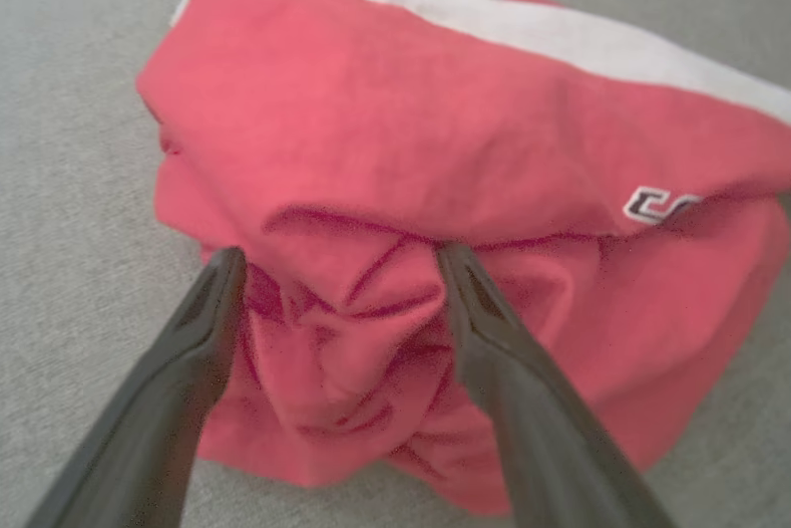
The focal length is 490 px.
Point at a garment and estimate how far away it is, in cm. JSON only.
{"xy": [459, 125], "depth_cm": 11.2}
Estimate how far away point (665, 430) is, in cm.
12.4
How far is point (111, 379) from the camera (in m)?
0.154
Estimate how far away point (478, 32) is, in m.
0.159
